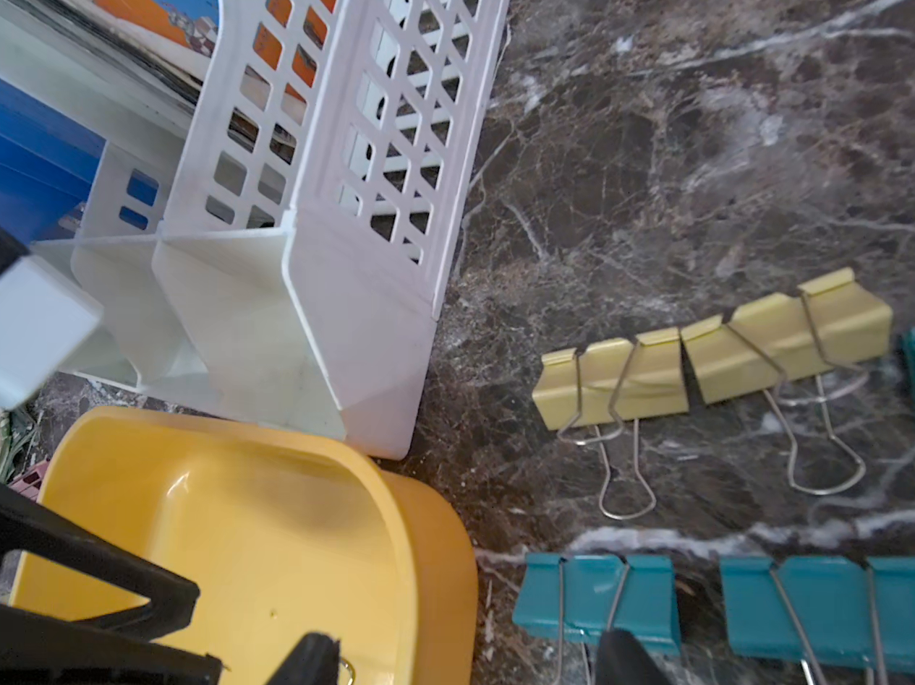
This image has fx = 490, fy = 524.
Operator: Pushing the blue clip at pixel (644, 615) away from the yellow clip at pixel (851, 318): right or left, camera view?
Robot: left
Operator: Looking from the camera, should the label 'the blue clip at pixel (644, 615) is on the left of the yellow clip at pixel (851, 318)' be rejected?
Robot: no
